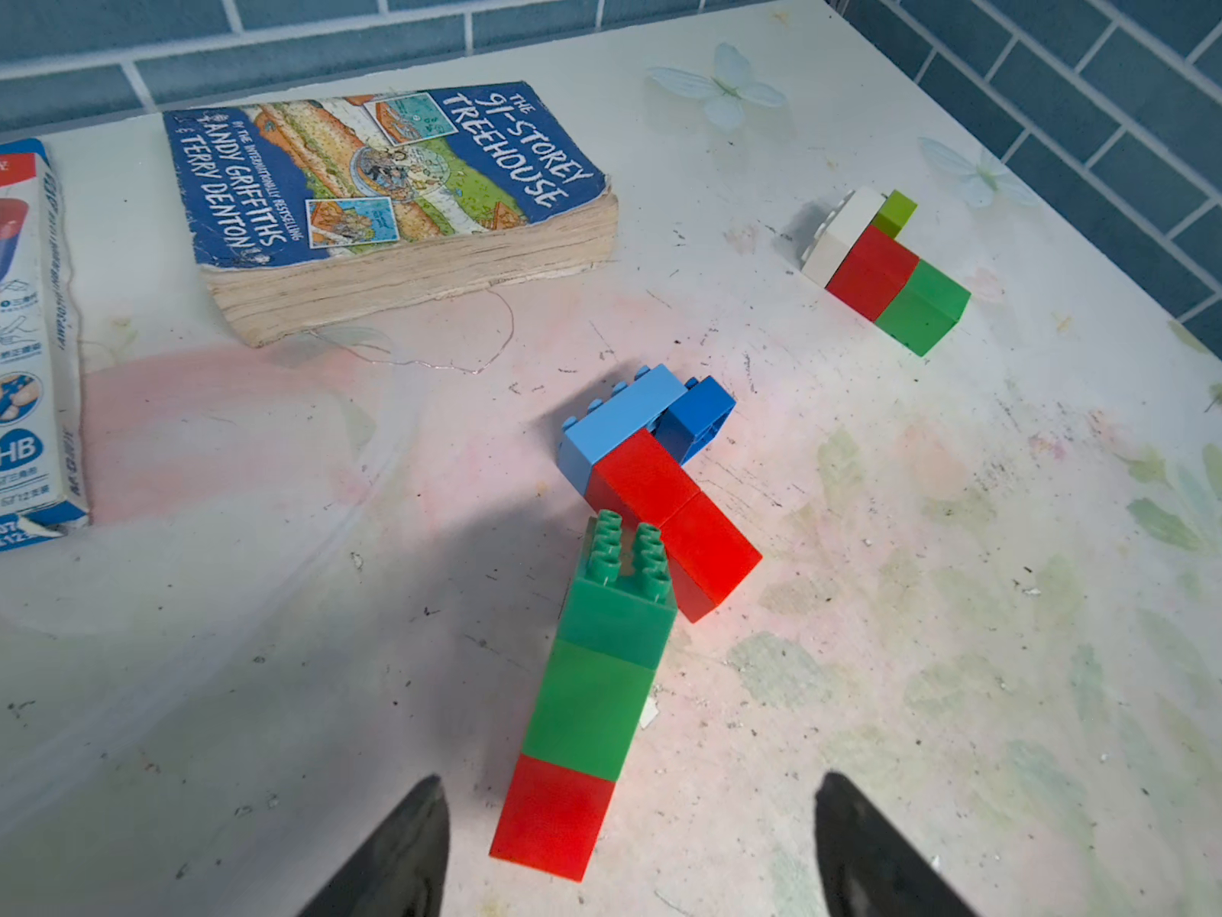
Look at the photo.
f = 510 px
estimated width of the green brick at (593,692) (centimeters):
2.9
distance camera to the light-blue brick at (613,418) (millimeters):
233
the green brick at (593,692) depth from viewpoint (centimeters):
14.3
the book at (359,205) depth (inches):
9.9
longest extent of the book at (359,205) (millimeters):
192
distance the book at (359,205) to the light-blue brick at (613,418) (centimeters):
16.0
